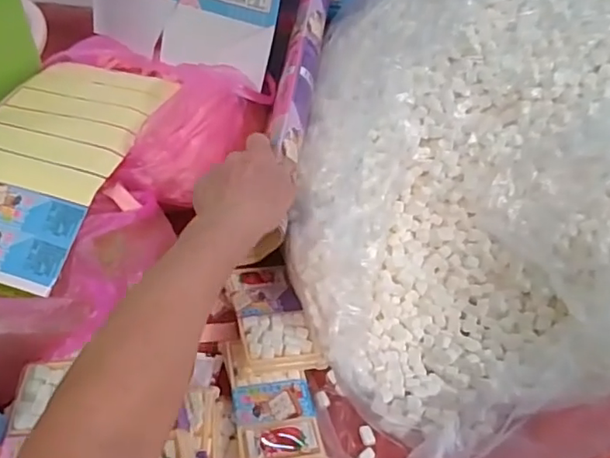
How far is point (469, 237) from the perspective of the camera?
603 millimetres

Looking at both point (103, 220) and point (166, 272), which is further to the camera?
point (103, 220)

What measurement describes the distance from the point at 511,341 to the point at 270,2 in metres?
0.439

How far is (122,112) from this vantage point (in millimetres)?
625

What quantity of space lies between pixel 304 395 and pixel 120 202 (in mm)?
262

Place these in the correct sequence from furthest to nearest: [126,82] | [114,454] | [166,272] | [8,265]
[126,82]
[8,265]
[166,272]
[114,454]

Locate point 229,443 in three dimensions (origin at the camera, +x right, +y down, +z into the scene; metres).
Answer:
(-0.066, 0.187, 0.482)

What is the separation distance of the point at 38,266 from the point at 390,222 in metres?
0.348

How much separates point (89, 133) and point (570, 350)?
509 millimetres

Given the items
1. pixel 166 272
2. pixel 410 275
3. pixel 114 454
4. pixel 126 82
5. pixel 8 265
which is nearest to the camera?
pixel 114 454

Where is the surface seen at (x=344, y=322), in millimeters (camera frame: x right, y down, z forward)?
(35, 85, 514)

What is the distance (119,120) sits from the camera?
610 millimetres

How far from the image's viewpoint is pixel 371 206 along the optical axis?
56.7cm

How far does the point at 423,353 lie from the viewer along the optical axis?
55.8cm

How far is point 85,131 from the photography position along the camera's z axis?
1.927 feet

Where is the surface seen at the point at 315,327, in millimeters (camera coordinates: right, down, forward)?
(9, 92, 528)

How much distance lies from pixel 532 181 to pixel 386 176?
0.135 meters

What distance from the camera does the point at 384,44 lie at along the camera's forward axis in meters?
0.632

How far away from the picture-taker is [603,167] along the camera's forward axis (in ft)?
1.824

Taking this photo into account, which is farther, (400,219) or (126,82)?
(126,82)

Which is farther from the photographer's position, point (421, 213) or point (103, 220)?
point (421, 213)

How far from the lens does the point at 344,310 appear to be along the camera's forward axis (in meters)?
0.513

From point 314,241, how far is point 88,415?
0.307m
